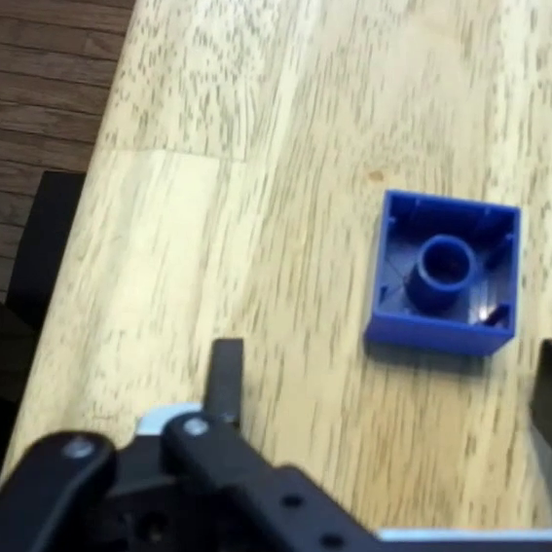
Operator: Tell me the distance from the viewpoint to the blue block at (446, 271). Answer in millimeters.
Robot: 170 mm
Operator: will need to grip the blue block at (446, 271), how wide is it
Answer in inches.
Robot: 1.3 in
